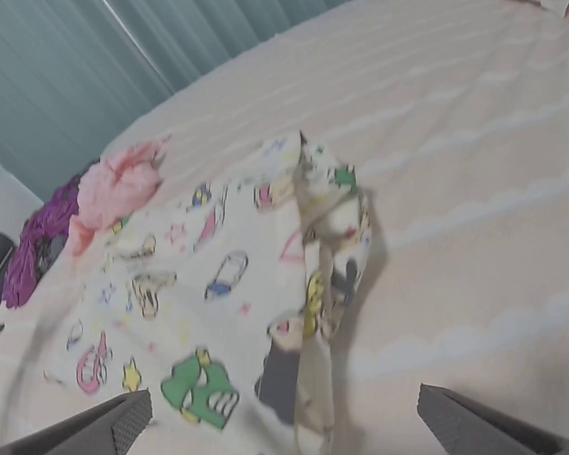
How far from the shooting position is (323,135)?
0.990 ft

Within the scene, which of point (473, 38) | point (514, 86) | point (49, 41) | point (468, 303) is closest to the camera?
point (468, 303)

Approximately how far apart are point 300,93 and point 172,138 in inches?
14.27

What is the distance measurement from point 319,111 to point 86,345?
0.353 m

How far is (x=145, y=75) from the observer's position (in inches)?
56.00

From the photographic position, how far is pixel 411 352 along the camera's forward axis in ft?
0.409

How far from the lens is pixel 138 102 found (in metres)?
1.534

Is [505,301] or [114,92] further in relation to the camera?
[114,92]

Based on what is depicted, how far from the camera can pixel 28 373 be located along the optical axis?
291 millimetres

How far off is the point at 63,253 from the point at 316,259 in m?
0.663

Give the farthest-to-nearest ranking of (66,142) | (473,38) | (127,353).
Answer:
(66,142) → (473,38) → (127,353)

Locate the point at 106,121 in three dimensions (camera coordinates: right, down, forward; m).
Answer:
(-1.140, -0.703, 1.595)

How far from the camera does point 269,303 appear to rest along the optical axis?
140 mm

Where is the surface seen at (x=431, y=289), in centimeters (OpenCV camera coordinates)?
(8.0, 3.2, 14.3)

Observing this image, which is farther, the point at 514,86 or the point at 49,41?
the point at 49,41

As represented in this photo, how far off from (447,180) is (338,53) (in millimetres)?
420

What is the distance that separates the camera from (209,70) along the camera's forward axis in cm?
144.4

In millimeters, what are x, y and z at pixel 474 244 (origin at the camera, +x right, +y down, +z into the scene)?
(110, 8, 146)

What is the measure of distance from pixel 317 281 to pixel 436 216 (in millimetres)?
94

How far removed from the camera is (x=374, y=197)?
0.208m

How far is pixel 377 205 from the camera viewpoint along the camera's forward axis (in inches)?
7.91

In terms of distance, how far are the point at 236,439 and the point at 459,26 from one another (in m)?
0.569

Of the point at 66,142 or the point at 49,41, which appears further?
the point at 66,142
